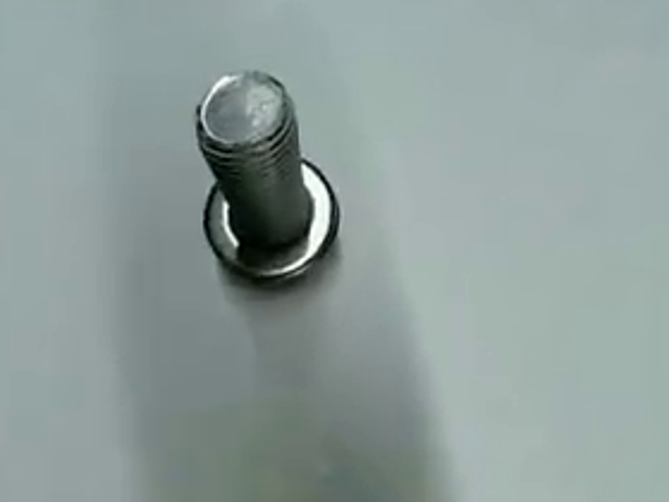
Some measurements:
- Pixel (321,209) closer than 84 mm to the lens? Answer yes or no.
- no
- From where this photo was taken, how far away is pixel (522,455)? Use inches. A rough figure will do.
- 5 in
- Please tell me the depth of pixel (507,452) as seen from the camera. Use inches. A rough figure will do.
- 5 in
